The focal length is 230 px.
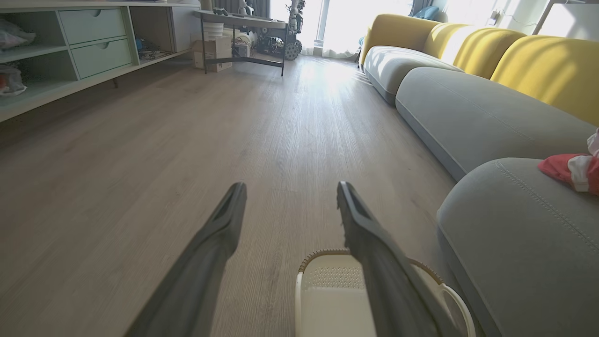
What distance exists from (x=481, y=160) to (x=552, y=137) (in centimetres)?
20.8

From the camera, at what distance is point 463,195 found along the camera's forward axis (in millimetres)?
573

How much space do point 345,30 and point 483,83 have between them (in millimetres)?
2970

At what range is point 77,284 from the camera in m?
0.508

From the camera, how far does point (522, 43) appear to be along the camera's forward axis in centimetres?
137.1

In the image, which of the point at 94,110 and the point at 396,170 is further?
the point at 94,110

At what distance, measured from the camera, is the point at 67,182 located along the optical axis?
778 mm

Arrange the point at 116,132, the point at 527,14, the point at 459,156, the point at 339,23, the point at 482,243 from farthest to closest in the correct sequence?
the point at 339,23, the point at 527,14, the point at 116,132, the point at 459,156, the point at 482,243

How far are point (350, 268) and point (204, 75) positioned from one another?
6.991 feet

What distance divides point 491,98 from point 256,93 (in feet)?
4.840

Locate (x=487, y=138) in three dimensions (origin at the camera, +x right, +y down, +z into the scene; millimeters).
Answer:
(707, -89, 827)

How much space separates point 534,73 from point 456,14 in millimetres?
1936

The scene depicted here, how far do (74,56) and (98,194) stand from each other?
0.810 m

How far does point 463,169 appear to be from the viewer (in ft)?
3.022

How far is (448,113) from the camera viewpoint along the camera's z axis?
107.8 cm

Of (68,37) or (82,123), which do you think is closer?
(68,37)

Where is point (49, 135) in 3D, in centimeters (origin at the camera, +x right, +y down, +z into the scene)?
(-115.7, -12.3, 100.8)

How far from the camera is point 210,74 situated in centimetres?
210.6

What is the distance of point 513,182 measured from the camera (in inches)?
18.56

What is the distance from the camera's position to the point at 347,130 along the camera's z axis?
139.7 cm

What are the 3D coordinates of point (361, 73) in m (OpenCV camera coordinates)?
(0.836, -1.171, 2.984)

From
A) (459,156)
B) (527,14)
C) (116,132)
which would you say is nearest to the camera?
(459,156)

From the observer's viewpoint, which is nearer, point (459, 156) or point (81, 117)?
point (459, 156)
